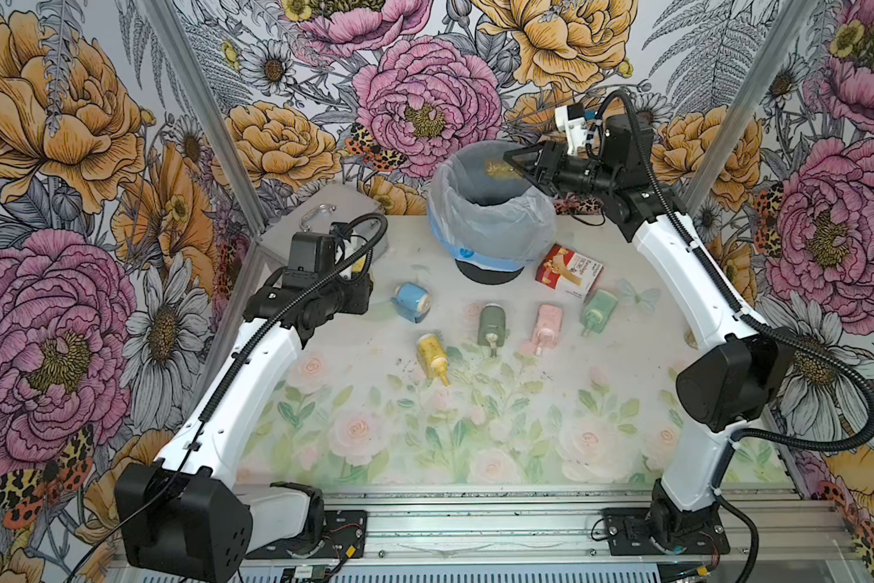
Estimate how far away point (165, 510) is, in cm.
43.7
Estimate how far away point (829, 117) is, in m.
0.795
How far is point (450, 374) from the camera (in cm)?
94.2
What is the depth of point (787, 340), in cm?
48.5
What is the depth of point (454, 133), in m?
1.068
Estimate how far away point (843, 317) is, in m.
0.765
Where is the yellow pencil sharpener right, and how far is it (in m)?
(433, 357), 0.882 m
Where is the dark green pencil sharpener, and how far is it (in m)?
(493, 332), 0.937 m
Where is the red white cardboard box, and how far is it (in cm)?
(570, 272), 107.1 cm
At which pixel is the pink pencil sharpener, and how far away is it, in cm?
(545, 334), 93.8 cm
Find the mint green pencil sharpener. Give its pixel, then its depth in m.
(596, 313), 0.961 m
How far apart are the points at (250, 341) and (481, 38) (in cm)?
73.8
